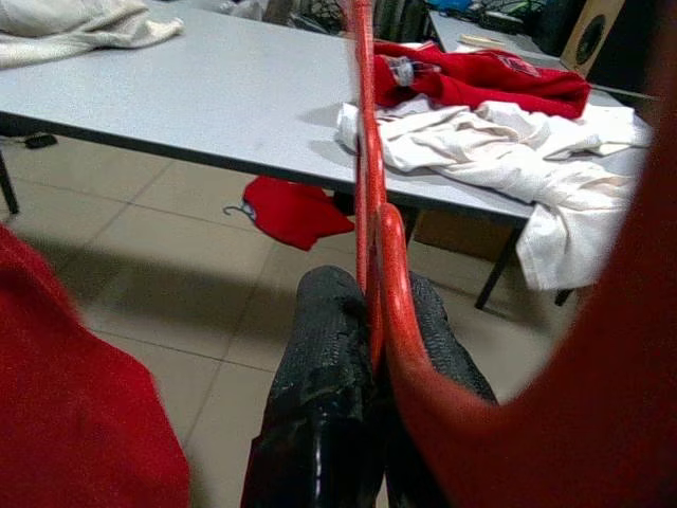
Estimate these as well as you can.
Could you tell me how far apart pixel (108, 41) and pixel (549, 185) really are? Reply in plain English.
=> They're about 0.664m apart.
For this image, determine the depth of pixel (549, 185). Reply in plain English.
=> That's 0.465m.
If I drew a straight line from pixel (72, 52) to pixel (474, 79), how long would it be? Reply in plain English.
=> I get 0.579m.
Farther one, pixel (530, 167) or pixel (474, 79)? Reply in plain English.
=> Pixel (474, 79) is the farther one.
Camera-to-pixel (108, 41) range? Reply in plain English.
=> Close to 0.662m.
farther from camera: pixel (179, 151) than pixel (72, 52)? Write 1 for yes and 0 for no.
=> 0
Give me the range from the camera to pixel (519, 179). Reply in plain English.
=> It's about 0.472m away.
